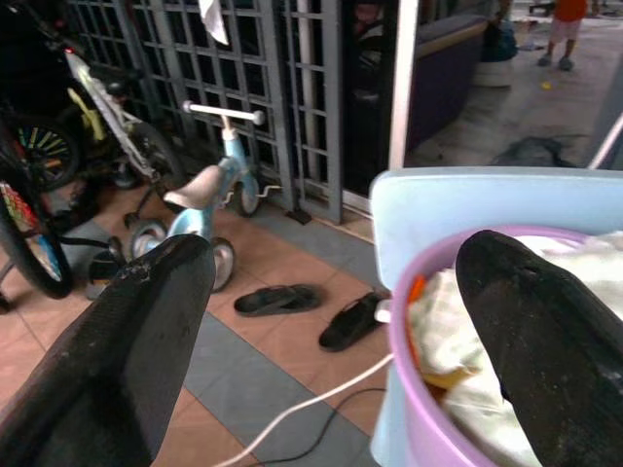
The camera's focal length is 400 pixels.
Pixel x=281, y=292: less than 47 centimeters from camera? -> No
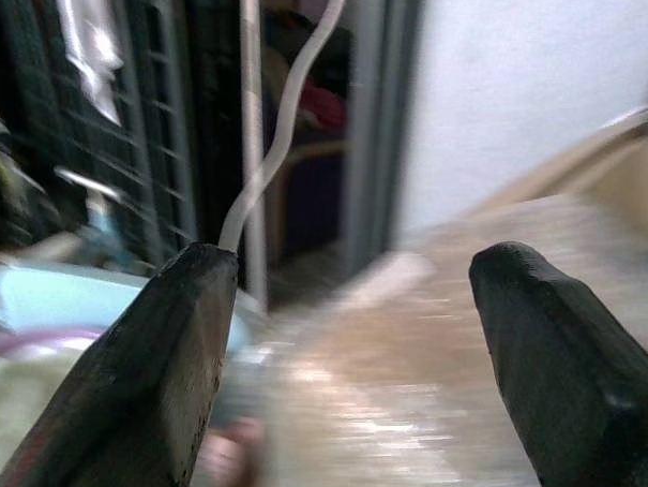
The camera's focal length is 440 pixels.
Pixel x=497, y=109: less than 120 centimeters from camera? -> Yes
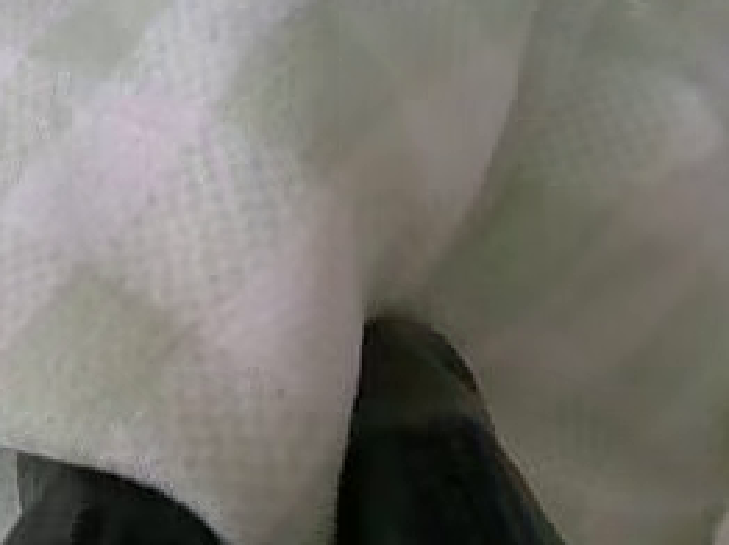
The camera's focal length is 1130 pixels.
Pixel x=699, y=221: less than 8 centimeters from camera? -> No
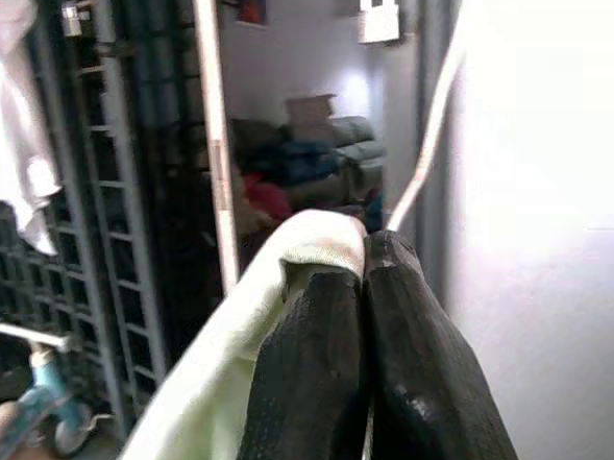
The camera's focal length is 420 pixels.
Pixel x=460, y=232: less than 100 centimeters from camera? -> Yes
